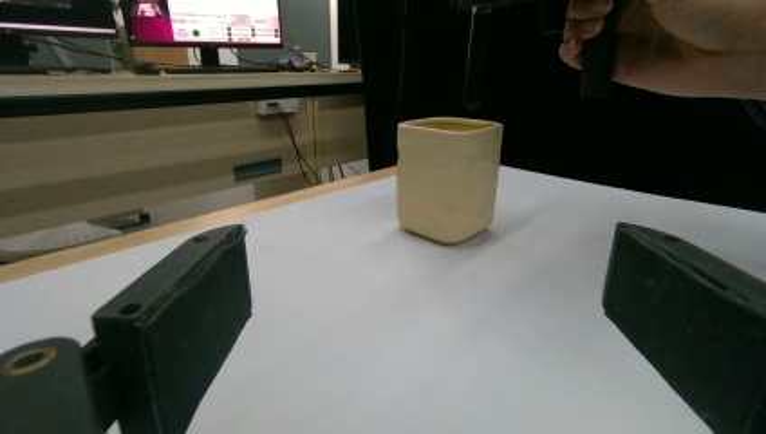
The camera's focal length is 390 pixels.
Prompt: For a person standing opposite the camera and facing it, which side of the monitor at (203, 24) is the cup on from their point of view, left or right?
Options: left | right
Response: left

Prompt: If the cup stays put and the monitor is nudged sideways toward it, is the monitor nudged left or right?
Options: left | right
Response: right

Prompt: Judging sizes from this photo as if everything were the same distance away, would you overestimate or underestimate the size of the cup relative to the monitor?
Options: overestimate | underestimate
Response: overestimate

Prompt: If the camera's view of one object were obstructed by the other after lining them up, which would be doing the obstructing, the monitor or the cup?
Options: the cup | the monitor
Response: the cup

